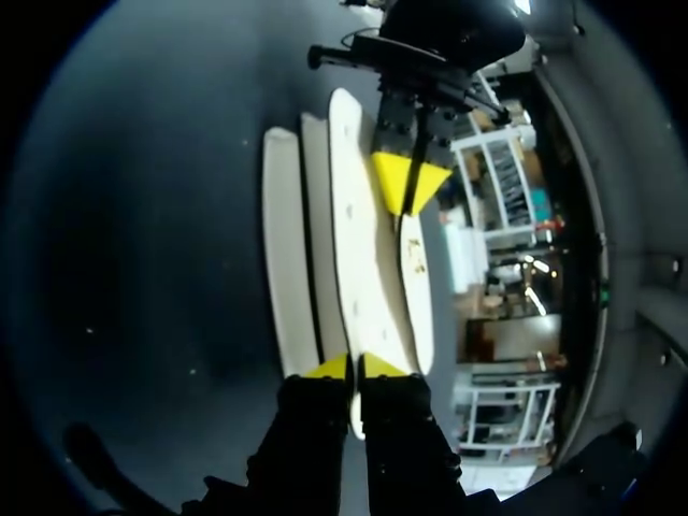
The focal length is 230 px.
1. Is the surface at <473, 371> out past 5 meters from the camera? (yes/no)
No.
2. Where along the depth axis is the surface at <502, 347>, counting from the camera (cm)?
360.4 centimeters.
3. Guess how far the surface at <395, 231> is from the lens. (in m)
0.148 meters.
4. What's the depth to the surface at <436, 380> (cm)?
36.8 centimeters.
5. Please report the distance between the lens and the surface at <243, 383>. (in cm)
10.0 centimeters.
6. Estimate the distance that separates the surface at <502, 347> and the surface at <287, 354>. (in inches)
190.4 inches.
